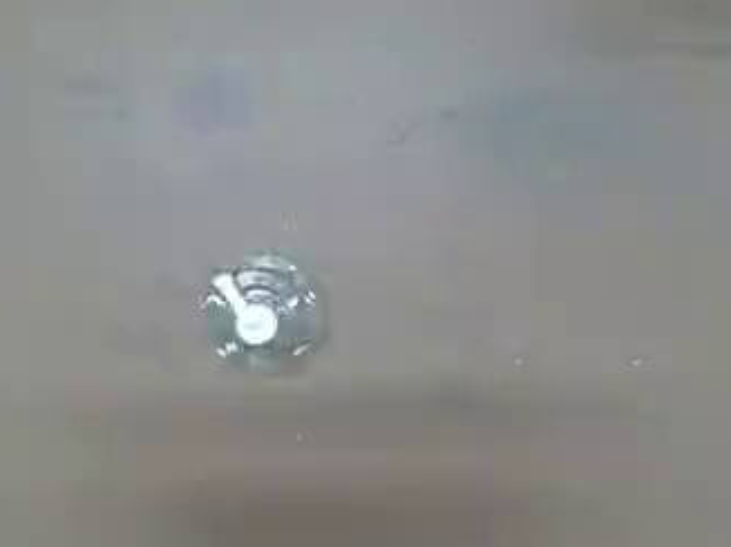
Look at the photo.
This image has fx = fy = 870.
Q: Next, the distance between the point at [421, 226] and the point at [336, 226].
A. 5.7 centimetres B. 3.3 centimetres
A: A
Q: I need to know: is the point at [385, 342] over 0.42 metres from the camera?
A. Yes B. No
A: A
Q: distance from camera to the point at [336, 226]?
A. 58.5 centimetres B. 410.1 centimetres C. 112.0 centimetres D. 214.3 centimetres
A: A
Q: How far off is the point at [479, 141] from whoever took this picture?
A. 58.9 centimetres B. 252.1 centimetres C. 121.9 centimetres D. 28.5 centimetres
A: A
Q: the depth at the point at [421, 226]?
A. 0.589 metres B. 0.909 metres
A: A
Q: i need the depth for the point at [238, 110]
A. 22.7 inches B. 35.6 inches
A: A
